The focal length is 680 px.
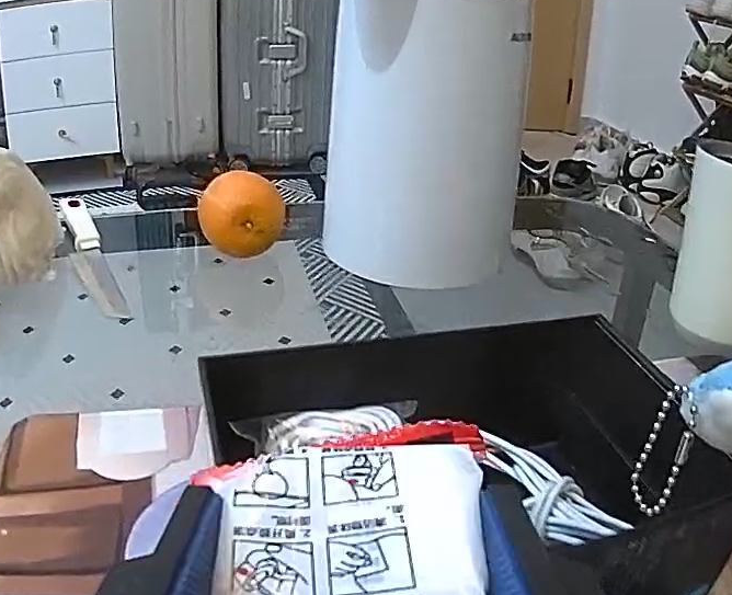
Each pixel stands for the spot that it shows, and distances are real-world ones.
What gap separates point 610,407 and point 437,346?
0.274ft

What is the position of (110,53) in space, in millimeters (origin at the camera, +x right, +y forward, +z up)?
(-722, 1731, 702)

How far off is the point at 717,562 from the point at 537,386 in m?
0.115

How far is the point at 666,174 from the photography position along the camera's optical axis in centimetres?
189.3

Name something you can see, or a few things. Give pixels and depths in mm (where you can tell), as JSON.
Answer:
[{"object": "black box", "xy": [686, 542], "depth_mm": 189}, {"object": "white pouch", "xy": [357, 586], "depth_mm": 102}, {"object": "bead chain", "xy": [661, 460]}, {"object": "white cable", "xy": [560, 493]}]

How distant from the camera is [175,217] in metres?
0.558

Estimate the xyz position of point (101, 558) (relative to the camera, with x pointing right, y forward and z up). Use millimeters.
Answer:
(-105, 239, -103)

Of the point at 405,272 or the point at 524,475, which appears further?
the point at 405,272

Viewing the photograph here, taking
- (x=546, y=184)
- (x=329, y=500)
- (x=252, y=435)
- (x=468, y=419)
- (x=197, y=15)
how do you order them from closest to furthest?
(x=329, y=500) < (x=252, y=435) < (x=468, y=419) < (x=197, y=15) < (x=546, y=184)

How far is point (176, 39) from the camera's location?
174.2cm

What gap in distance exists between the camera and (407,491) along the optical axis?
118 mm

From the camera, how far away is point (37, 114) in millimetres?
1756

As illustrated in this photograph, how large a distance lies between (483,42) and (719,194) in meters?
0.174

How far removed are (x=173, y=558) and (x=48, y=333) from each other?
0.339 meters

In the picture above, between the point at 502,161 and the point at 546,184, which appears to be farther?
the point at 546,184

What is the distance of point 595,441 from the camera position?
28.7 centimetres

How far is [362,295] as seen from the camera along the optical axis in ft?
1.495

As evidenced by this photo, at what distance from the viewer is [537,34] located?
246.5cm
